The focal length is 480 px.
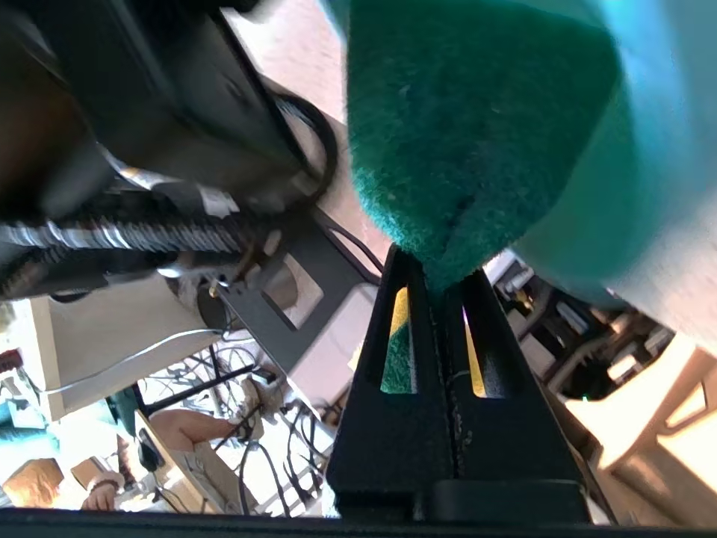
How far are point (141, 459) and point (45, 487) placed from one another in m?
2.327

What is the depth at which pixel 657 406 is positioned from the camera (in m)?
0.930

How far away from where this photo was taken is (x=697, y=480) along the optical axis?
103.8 cm

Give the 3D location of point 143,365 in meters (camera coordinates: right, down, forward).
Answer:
(-0.713, 0.319, 1.634)

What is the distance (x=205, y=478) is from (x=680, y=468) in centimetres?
172.8

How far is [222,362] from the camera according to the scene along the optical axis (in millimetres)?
2349

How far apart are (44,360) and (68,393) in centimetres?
14.4

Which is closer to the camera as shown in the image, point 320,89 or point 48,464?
point 320,89

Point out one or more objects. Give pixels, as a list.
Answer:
- sponge [473,127]
- bowl [689,75]

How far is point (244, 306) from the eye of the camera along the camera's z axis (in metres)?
0.521

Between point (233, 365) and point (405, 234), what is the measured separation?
7.759 ft

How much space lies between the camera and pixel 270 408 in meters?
2.410

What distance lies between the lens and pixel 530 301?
3.373 ft

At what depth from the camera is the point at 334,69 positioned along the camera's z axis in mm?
376

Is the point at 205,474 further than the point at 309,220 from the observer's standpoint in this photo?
Yes

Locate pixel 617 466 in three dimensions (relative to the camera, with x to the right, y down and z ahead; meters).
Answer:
(0.609, 0.465, 1.091)

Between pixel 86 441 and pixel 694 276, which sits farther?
pixel 86 441

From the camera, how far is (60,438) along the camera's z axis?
342.5cm
